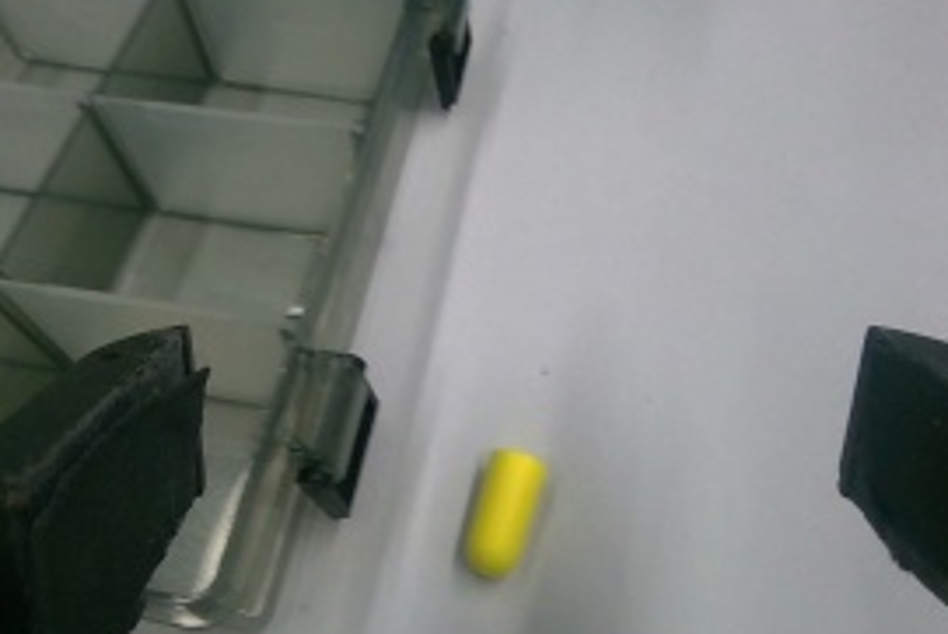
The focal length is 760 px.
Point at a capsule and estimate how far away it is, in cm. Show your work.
Position in the image: (505, 513)
Endpoints: (480, 574), (522, 448)
Size in pixels = sqrt((522 - 480)**2 + (574 - 448)**2) = 133 px
Physical size ~ 2.6 cm
Distance from the camera = focal length * physical size / size in pixels = 760 * 2.6 / 133 = 14.9 cm
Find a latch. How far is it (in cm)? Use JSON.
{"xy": [337, 429], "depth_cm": 14.3}
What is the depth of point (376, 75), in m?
0.21
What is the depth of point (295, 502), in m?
0.15
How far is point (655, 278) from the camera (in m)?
0.19
